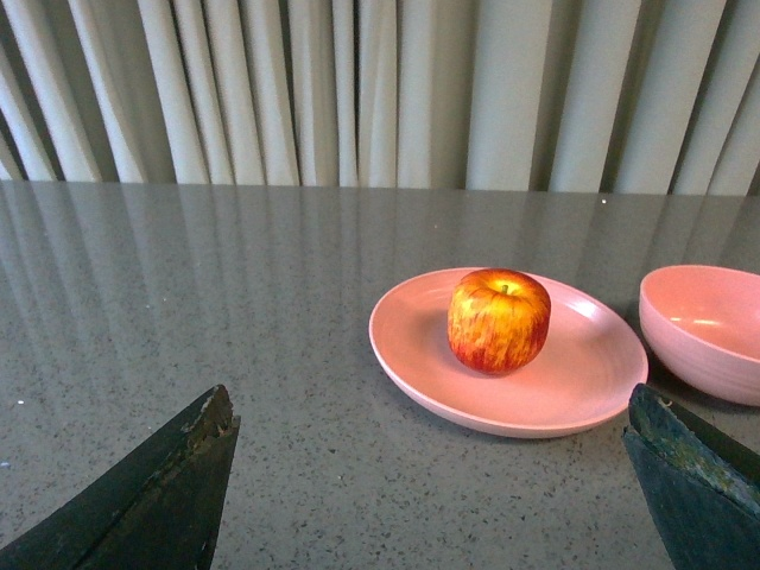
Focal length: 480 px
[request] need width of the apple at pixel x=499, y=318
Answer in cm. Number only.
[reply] 6.5
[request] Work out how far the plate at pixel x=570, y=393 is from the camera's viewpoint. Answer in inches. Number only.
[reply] 12.6
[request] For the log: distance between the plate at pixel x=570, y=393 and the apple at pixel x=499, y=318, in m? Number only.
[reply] 0.077
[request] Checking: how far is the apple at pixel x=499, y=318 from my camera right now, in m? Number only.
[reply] 0.299
